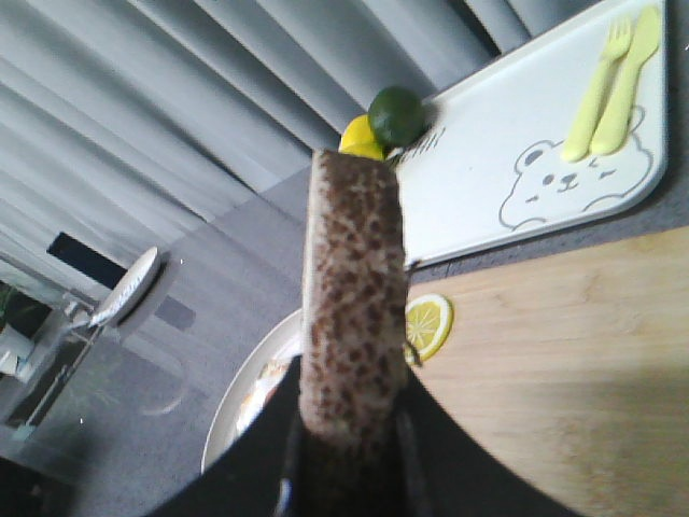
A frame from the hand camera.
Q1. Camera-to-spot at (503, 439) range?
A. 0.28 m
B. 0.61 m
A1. A

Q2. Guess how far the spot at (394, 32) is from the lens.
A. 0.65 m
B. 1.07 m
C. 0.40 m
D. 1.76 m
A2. A

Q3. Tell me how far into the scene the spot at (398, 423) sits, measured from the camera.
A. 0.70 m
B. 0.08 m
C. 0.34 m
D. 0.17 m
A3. B

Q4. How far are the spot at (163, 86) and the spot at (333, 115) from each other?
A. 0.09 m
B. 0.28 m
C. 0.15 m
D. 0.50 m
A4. B

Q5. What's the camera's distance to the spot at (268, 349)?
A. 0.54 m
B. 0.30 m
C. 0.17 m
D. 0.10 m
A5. A

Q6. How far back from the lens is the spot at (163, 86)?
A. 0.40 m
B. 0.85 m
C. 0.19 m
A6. B

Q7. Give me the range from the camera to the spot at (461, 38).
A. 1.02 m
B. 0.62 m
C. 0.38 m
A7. B

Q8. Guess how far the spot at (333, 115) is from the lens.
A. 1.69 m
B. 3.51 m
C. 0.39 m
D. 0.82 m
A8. D

